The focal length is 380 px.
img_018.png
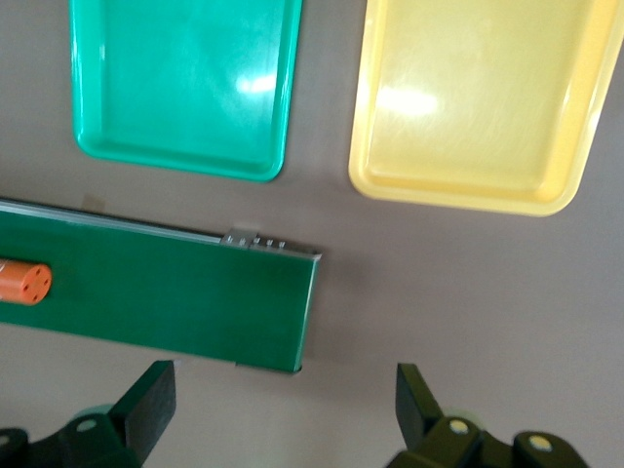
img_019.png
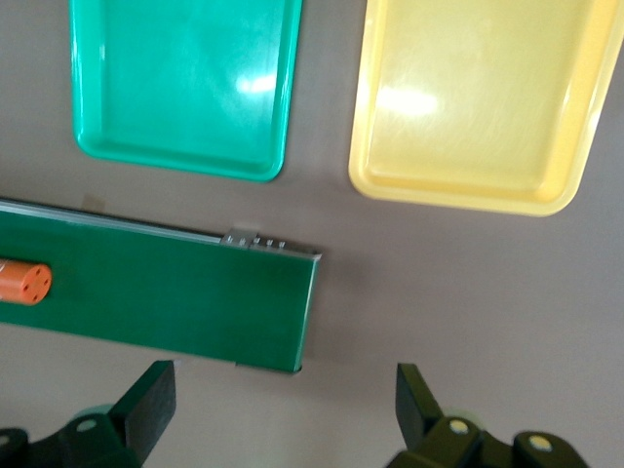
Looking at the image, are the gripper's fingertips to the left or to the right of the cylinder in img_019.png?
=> right
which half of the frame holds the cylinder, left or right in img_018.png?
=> left
